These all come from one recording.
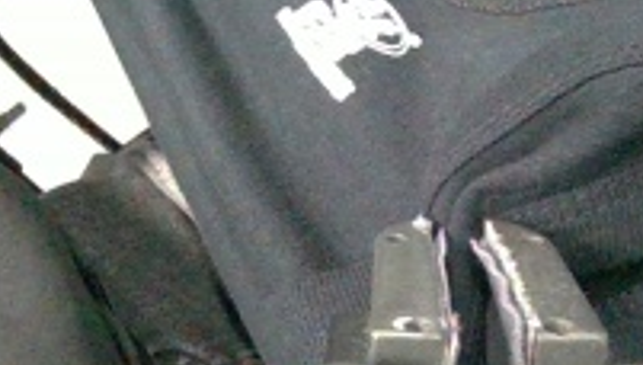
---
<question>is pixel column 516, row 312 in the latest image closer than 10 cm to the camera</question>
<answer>Yep</answer>
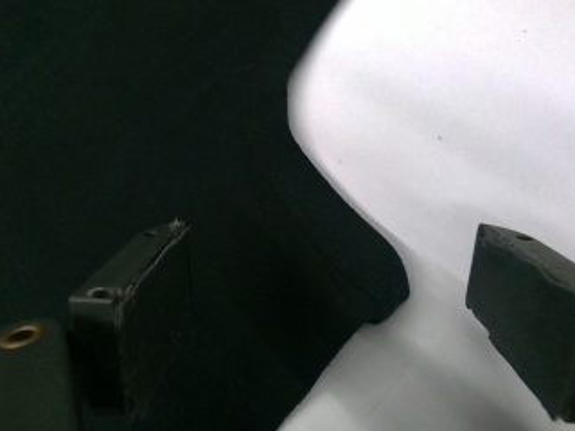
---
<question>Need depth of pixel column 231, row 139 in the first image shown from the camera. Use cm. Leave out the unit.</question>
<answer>16.7</answer>
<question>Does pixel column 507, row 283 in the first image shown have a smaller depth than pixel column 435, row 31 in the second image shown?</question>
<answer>Yep</answer>
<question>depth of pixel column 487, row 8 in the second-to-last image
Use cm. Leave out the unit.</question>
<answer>14.5</answer>
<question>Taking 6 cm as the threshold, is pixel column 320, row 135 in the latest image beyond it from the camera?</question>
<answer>Yep</answer>
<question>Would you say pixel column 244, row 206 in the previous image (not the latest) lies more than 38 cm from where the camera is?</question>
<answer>Nope</answer>
